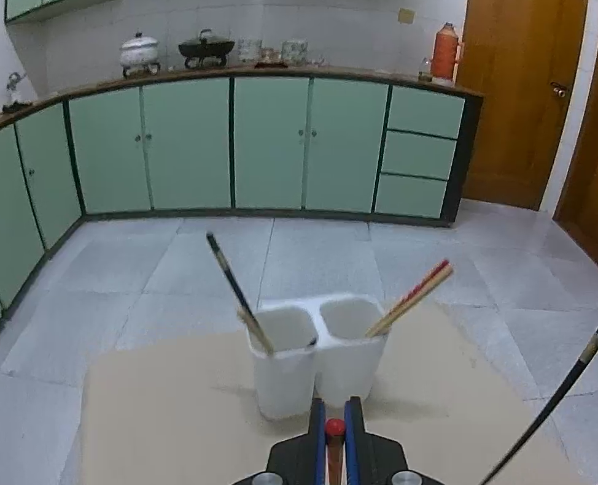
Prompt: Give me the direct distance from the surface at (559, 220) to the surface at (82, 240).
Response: About 315.6 cm.

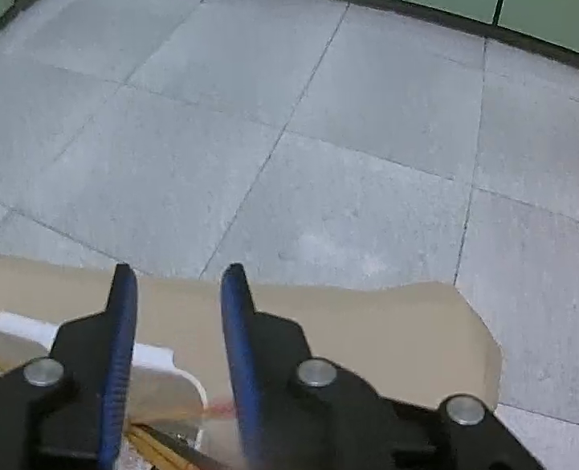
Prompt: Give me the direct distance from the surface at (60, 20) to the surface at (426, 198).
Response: About 138.3 cm.

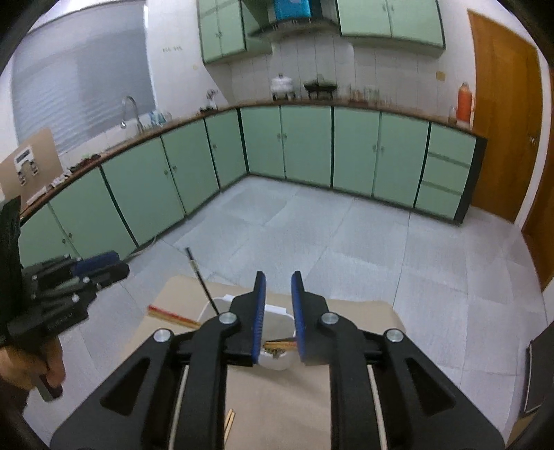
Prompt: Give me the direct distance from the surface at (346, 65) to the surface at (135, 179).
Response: About 204.3 cm.

